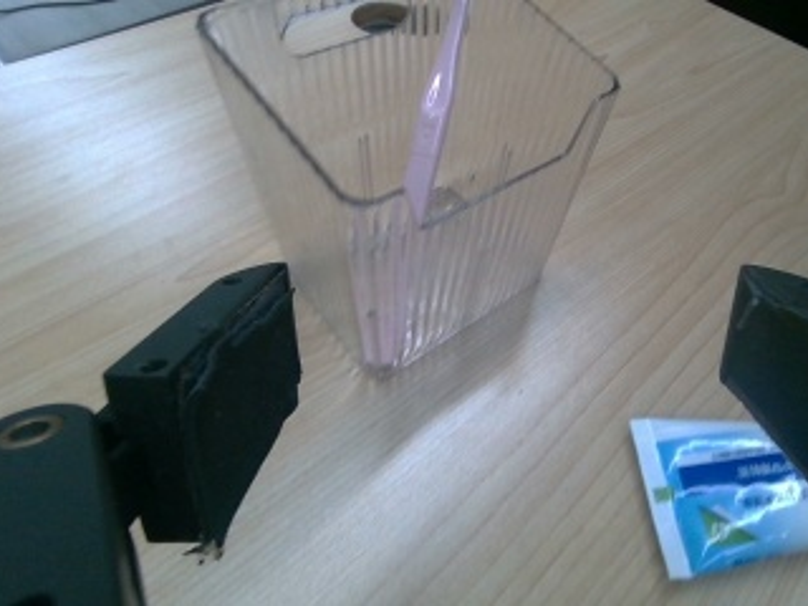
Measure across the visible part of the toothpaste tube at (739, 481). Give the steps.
Real span ≈ 4.9 cm
Opposite edges: (726, 422), (757, 558)
Span in pixels = √((757 − 726)² + (558 − 422)²) = 139 px
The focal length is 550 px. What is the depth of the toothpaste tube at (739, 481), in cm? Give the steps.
Distance = focal length × real span ÷ span in pixels = 550 × 4.9 ÷ 139 = 19.4 cm
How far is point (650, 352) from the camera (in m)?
0.251
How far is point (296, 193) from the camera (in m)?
0.166
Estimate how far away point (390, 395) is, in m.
0.225
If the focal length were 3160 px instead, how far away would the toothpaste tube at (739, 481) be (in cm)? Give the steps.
Distance = focal length × real span ÷ span in pixels = 3160 × 4.9 ÷ 139 = 111.4 cm
